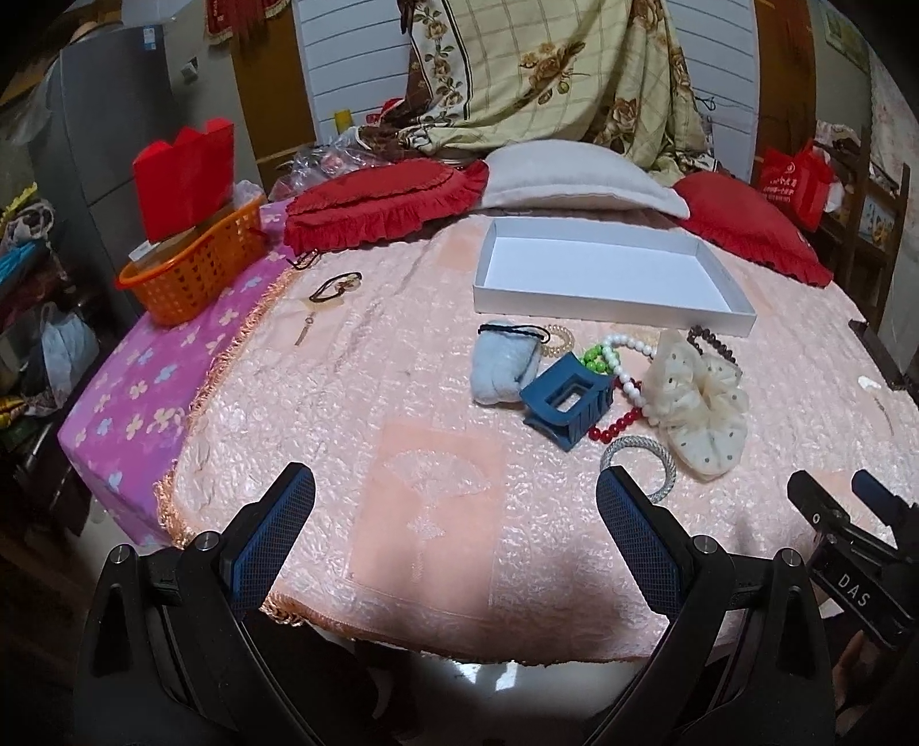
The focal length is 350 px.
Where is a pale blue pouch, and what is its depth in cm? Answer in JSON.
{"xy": [503, 364], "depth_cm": 27.0}
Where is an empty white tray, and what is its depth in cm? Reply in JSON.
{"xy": [609, 300], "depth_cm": 32.4}
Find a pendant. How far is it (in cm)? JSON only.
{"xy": [334, 286], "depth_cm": 45.7}
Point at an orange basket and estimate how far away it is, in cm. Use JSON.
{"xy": [193, 273], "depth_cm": 43.0}
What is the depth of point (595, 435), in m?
0.25
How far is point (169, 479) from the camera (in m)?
0.25
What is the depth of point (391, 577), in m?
0.19
